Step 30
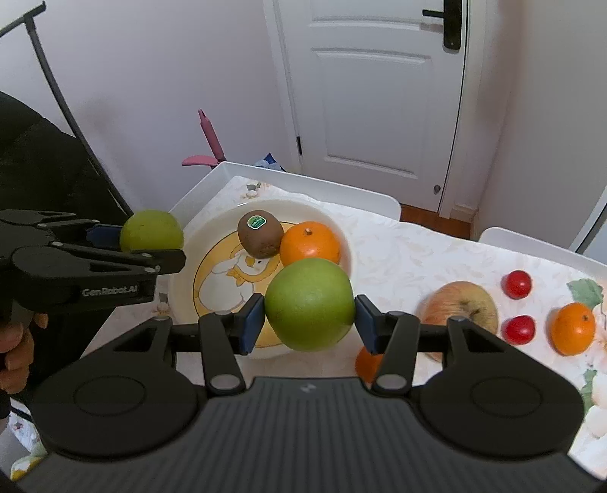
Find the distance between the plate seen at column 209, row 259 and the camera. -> 32.4 cm.
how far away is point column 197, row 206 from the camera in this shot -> 38.1 cm.
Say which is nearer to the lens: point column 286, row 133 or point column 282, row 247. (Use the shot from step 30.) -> Point column 282, row 247.
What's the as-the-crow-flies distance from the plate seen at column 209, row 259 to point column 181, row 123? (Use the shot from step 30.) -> 70.2 cm.
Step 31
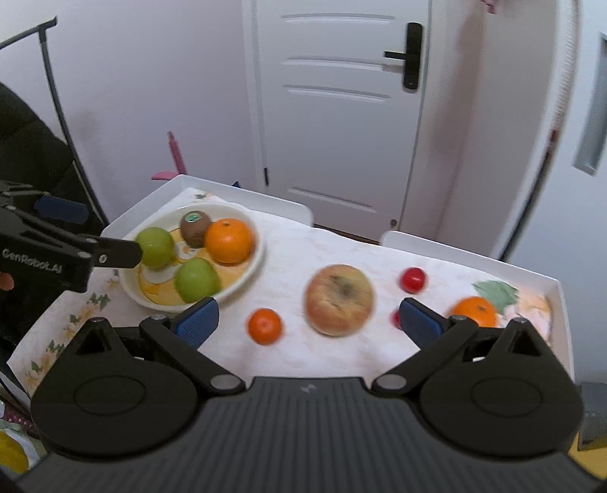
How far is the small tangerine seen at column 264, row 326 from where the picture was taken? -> 26.2 cm.
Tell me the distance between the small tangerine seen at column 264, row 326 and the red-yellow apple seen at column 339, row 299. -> 7.6 cm.
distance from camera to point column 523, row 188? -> 30.2 cm.
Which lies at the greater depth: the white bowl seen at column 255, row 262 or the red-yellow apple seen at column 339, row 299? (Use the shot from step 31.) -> The white bowl.
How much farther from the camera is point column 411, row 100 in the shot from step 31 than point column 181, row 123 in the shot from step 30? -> 16.1 cm.
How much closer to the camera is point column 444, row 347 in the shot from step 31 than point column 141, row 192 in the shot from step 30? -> 69.0 cm.
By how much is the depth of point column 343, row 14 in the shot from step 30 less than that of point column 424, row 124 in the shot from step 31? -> 17.7 cm.
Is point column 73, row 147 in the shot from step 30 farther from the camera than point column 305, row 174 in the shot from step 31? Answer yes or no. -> No.
